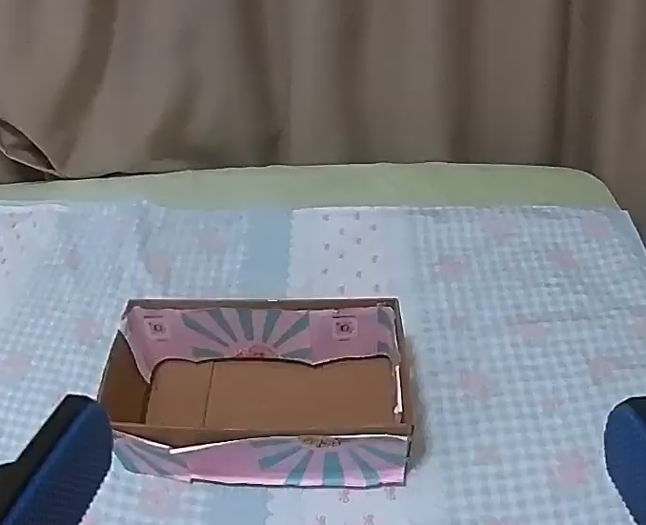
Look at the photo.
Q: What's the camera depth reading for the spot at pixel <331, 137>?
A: Its depth is about 105.8cm.
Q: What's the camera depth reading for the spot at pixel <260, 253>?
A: Its depth is about 83.7cm.
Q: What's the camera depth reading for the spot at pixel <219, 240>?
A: Its depth is about 86.0cm.
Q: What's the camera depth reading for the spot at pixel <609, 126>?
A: Its depth is about 96.3cm.
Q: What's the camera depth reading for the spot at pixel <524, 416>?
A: Its depth is about 61.1cm.
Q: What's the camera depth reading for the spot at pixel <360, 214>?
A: Its depth is about 88.7cm.
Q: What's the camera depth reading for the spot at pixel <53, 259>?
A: I'd estimate 84.3cm.
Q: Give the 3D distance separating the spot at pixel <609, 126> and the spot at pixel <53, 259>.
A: Somewhere around 97.3cm.
